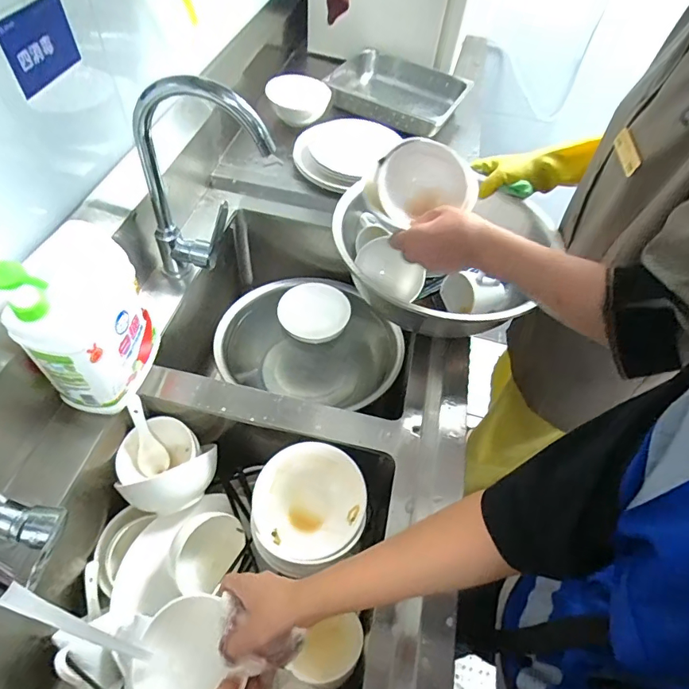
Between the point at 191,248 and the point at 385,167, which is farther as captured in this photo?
the point at 191,248

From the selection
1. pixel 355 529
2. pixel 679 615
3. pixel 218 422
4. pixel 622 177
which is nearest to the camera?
pixel 679 615

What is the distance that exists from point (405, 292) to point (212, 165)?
1.668 feet

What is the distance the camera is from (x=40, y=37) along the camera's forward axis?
497 mm

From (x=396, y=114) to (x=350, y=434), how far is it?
790 millimetres

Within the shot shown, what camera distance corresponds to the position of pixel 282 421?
645mm

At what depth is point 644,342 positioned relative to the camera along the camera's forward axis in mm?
521

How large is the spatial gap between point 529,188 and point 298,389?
56.4 cm

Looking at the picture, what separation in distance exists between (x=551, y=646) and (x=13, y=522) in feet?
1.815

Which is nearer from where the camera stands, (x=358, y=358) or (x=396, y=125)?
(x=358, y=358)

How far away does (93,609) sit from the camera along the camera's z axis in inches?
24.77

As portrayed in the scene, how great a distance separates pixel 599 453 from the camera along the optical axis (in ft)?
1.026

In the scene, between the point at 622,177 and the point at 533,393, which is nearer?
the point at 622,177

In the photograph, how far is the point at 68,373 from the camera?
51.4 centimetres

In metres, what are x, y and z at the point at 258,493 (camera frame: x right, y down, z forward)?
(-0.122, 0.211, 0.641)

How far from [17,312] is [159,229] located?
0.304m

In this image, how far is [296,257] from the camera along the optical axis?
1024 millimetres

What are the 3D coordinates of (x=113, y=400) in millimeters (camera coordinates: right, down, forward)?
(-295, 72, 575)

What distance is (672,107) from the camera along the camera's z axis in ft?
1.539

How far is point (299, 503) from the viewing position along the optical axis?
648 mm

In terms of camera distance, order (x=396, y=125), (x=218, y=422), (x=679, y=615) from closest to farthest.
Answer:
(x=679, y=615) → (x=218, y=422) → (x=396, y=125)

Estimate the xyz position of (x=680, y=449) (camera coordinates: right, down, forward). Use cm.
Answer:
(17.7, 5.5, 23.7)

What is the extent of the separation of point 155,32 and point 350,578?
82.1 centimetres
